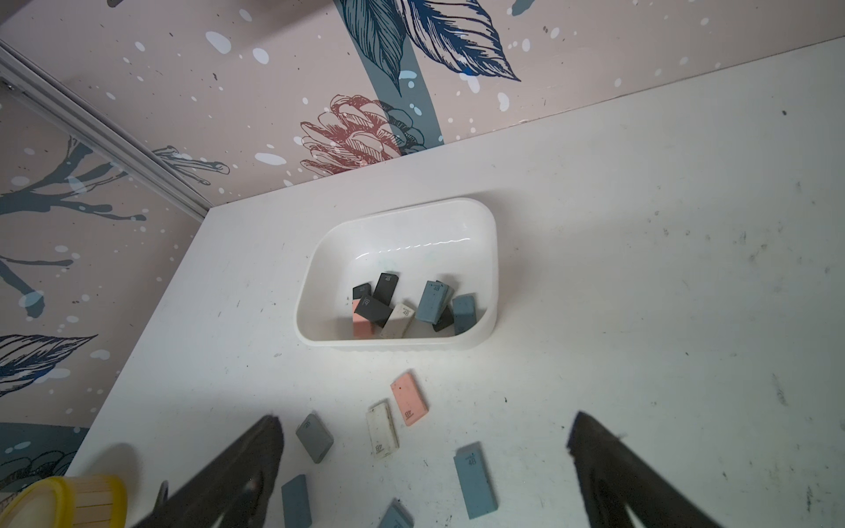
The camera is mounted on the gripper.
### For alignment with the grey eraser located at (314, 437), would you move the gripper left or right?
left

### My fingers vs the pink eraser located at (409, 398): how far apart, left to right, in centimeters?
left: 1.7

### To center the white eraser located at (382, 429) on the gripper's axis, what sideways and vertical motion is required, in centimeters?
left: 4.6 / down: 19.8

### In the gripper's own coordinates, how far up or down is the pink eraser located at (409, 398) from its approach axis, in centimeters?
down: 17.6

